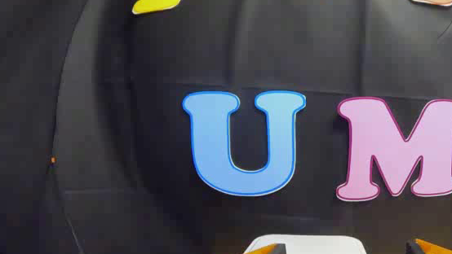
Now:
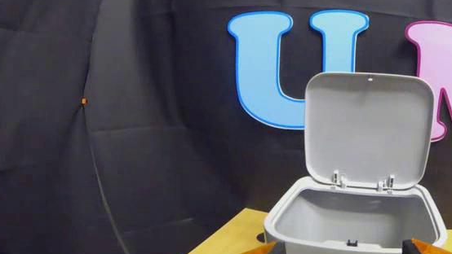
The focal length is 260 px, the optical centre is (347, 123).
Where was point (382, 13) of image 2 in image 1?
[317, 92]
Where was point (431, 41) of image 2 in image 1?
[360, 116]
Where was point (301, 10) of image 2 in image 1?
[246, 90]
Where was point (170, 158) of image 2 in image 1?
[136, 217]
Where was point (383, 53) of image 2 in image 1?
[319, 128]
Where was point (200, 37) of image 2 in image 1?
[158, 108]
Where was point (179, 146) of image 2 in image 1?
[144, 207]
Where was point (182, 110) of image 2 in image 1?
[144, 175]
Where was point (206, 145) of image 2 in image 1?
[168, 207]
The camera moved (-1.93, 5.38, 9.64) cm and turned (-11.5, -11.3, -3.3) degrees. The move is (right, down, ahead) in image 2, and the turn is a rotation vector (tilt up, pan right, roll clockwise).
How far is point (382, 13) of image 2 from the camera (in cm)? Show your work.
Match in image 1: (317, 92)
Lens distortion: too large to triangulate
Depth by eye ≈ 52.7 cm
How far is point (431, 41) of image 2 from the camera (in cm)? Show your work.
Match in image 1: (360, 116)
Lens distortion: too large to triangulate
Depth by eye ≈ 52.6 cm
